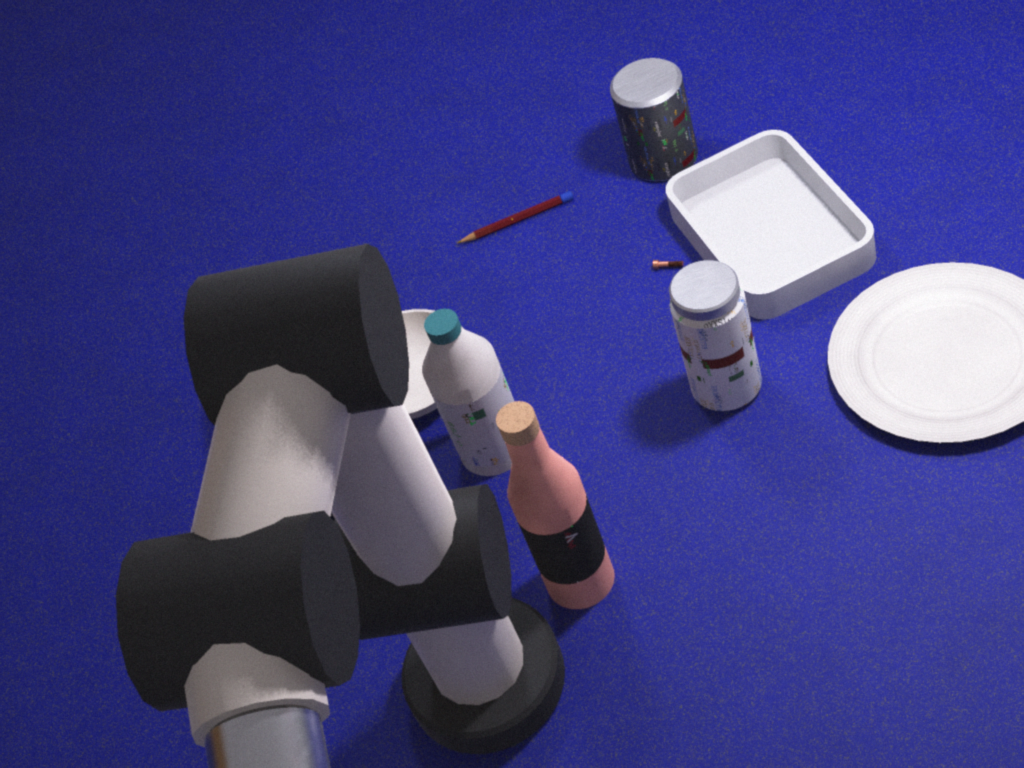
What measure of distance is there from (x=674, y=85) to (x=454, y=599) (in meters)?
0.66

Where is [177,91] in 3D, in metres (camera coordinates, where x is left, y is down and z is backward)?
(0.418, -0.366, -1.965)

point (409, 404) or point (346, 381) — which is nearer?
point (346, 381)

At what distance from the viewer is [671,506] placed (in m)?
1.38

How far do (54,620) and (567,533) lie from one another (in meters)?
0.53

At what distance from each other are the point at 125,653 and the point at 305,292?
230mm

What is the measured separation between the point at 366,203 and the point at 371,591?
703mm

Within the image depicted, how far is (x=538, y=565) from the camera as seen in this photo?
131.0cm

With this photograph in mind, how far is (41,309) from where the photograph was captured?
1.76 m

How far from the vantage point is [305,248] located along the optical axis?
1719mm

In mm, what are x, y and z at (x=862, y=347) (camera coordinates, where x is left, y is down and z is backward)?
(-319, -33, -1429)

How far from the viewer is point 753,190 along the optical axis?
1.60 metres

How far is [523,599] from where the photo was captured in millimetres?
1360

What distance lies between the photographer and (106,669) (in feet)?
4.67

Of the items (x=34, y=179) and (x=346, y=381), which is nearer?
(x=346, y=381)

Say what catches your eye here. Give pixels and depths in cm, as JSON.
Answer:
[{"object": "pencil", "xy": [519, 217], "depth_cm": 165.4}, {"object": "bottle", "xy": [554, 513], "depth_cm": 123.6}]

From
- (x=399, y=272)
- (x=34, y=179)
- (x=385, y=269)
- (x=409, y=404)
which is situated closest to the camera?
(x=385, y=269)

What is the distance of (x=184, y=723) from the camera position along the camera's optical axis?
1.37m
